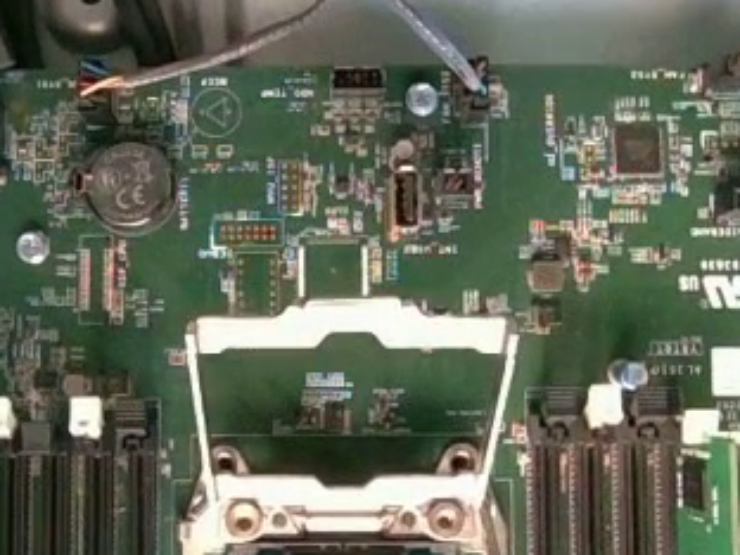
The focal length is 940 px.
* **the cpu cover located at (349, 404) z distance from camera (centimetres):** 22
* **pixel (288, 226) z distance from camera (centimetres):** 23
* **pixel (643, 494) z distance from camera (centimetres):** 22
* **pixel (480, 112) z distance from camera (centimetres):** 22
